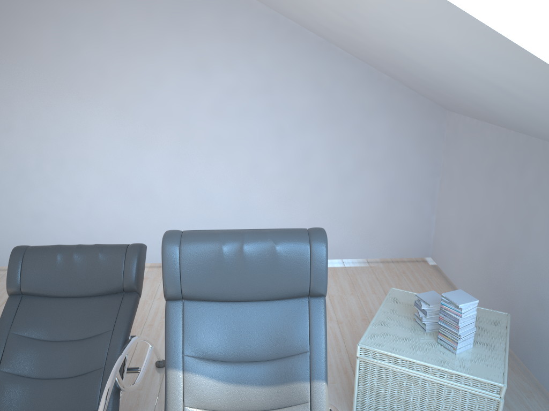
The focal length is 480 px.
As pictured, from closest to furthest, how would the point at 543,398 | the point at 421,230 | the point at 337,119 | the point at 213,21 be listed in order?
the point at 543,398
the point at 213,21
the point at 337,119
the point at 421,230

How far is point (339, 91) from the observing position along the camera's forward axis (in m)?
4.21

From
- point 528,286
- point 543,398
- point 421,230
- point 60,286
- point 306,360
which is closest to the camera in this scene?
point 306,360

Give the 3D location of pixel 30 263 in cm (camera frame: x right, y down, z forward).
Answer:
(-137, 32, 266)

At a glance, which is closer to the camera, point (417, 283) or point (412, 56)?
point (412, 56)

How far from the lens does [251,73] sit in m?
4.13

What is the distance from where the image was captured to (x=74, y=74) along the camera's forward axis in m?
4.05

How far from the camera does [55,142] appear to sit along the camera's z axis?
4.23 metres

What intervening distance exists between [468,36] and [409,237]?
334 cm

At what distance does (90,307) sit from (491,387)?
2112mm

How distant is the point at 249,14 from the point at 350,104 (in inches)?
45.7

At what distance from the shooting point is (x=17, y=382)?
233 cm

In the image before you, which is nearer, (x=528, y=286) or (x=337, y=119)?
(x=528, y=286)

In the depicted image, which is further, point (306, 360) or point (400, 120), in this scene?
point (400, 120)

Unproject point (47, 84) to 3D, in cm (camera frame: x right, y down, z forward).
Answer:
(-194, -104, 407)

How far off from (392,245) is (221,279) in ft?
9.78

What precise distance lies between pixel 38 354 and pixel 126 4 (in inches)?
111

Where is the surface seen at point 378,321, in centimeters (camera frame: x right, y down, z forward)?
(61, 68, 280)

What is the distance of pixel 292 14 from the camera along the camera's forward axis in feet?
11.6

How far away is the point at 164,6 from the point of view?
12.9 feet

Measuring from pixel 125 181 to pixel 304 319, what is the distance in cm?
283

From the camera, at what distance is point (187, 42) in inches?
158

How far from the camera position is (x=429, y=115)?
4323 millimetres
